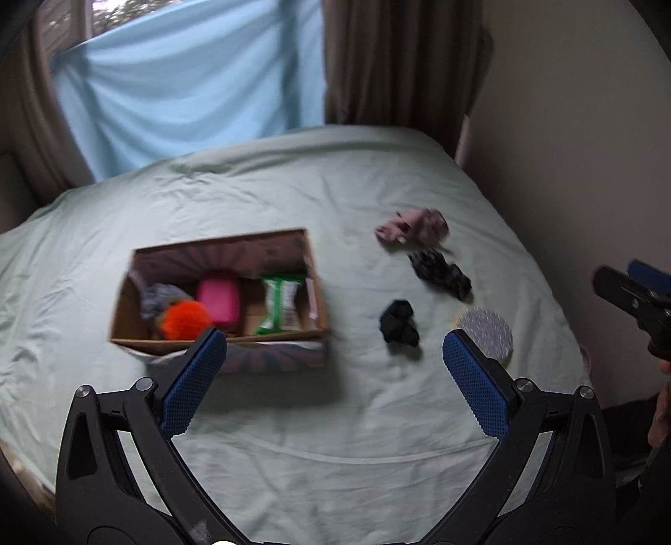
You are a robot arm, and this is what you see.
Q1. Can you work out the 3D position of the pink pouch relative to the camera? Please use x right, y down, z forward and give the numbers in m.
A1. (-0.180, 0.065, 0.367)

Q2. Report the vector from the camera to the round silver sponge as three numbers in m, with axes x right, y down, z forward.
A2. (0.235, 0.121, 0.340)

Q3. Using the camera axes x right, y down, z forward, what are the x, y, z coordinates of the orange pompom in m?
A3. (-0.198, 0.083, 0.293)

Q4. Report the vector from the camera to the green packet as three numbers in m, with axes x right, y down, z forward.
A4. (-0.078, 0.073, 0.363)

